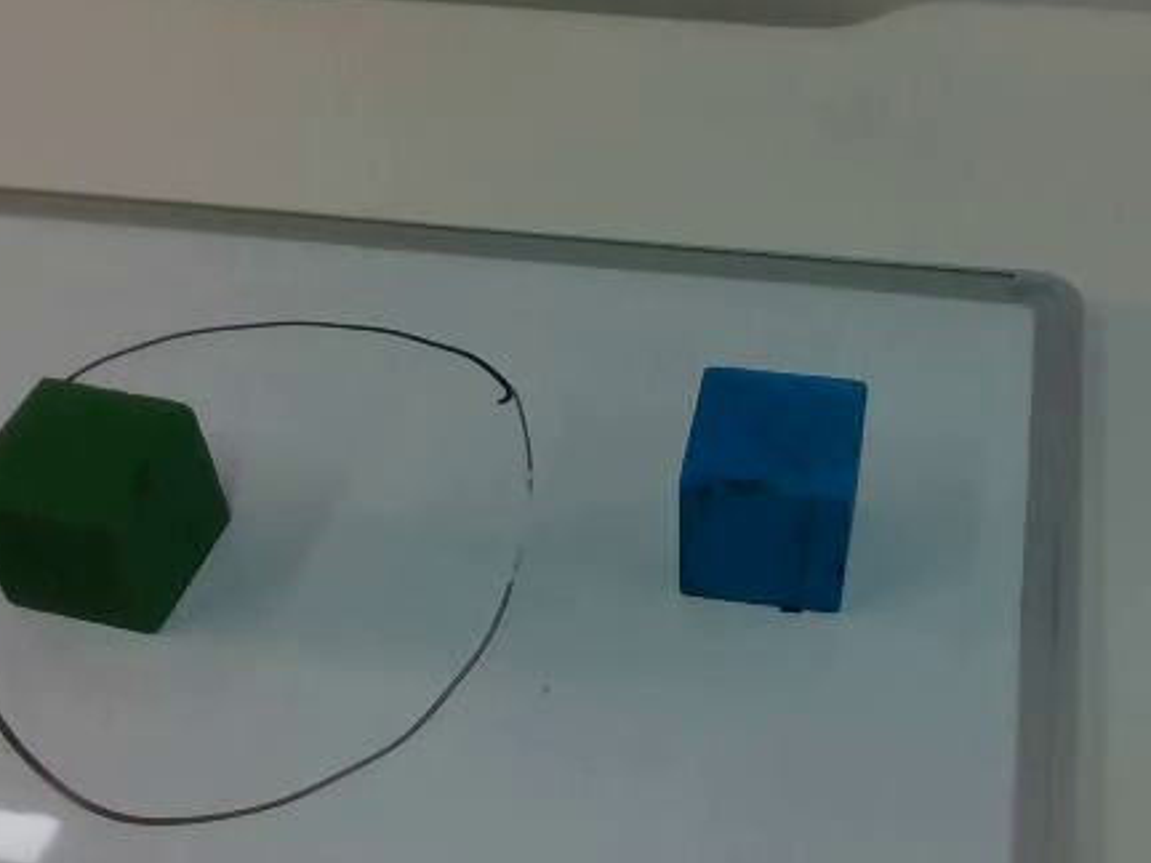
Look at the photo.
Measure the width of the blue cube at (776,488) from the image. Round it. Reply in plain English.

It measures about 5 cm.

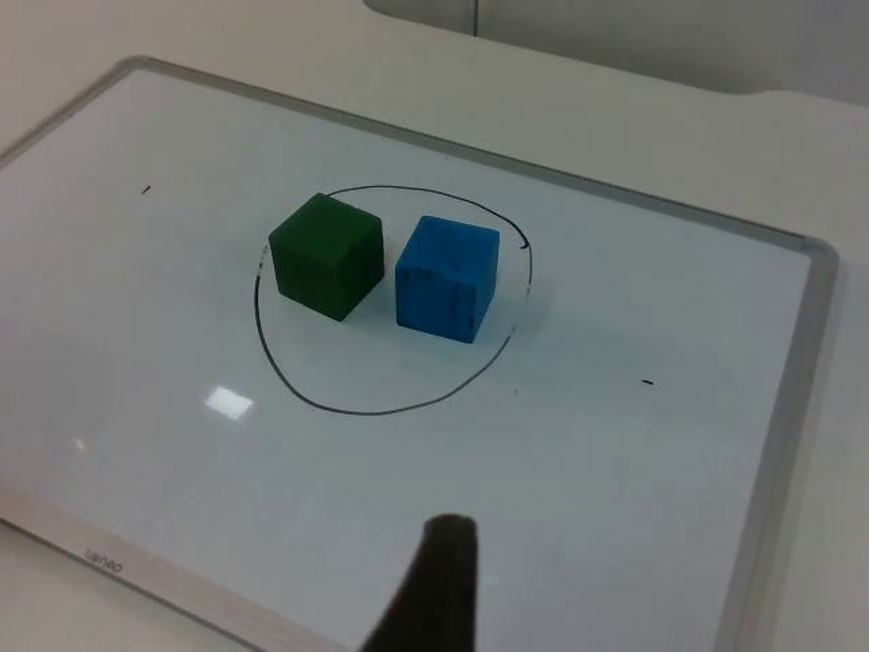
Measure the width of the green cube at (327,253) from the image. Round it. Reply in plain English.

It measures about 7 cm.

